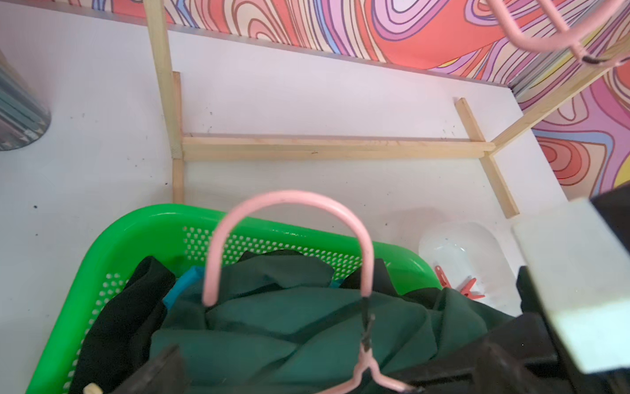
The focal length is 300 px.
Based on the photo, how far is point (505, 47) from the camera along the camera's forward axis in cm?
72.1

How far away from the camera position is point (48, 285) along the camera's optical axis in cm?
32.8

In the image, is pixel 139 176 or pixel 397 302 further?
pixel 139 176

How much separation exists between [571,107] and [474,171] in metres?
0.36

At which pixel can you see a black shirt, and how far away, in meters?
[121,323], 0.279 meters

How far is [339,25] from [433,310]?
1.780ft

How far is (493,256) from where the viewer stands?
18.63 inches

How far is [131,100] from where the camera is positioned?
1.463 feet

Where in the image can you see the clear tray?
[452,245]

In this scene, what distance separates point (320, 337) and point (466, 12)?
2.264 feet

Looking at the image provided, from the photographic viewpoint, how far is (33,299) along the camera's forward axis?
32.0 centimetres

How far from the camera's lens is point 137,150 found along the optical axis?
416 millimetres

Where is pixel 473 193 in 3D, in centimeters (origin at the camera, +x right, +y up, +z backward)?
(32.0, 0.7, -58.3)

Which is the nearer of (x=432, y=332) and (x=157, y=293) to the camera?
(x=432, y=332)

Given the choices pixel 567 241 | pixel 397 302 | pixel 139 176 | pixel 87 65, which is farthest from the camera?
pixel 87 65

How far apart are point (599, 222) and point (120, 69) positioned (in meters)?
0.57

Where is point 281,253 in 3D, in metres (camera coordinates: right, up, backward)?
(-0.036, -0.058, -0.330)

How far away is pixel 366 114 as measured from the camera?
58.4 centimetres

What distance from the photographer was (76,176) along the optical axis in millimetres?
381
